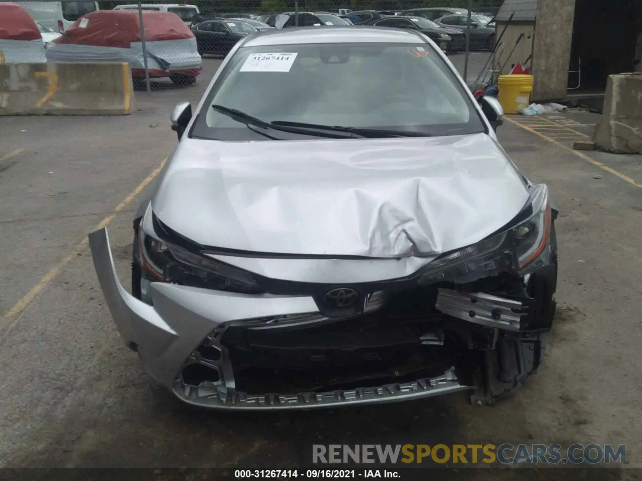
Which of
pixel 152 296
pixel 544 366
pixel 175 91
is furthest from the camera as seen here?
pixel 175 91

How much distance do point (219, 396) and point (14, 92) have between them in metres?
11.2

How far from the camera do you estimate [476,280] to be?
2.59 meters

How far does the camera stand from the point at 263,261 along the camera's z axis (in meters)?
2.50

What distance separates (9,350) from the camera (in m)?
3.75

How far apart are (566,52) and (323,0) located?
26.9 feet

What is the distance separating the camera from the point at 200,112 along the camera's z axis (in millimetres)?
3955

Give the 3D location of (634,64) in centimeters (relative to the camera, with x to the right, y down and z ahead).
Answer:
(729, -410, 1478)

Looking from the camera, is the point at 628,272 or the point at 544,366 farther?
the point at 628,272

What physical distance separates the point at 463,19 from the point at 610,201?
751 inches

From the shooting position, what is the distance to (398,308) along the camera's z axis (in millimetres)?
2613

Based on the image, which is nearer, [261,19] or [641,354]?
[641,354]

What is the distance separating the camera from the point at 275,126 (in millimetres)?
3738

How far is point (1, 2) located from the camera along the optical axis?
14.6 m

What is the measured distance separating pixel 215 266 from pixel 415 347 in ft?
2.96

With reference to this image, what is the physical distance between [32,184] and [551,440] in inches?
254

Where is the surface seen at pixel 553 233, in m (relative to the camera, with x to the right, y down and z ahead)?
(1.10, -0.03, 3.01)

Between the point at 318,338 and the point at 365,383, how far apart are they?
0.33 meters

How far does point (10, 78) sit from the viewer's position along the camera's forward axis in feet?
39.1

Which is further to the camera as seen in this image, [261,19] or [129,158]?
[261,19]

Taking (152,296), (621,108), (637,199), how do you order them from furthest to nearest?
(621,108) → (637,199) → (152,296)

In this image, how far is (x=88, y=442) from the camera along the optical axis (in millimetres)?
2932

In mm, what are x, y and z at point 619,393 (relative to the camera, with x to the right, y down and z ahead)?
(1523, 780, 3238)
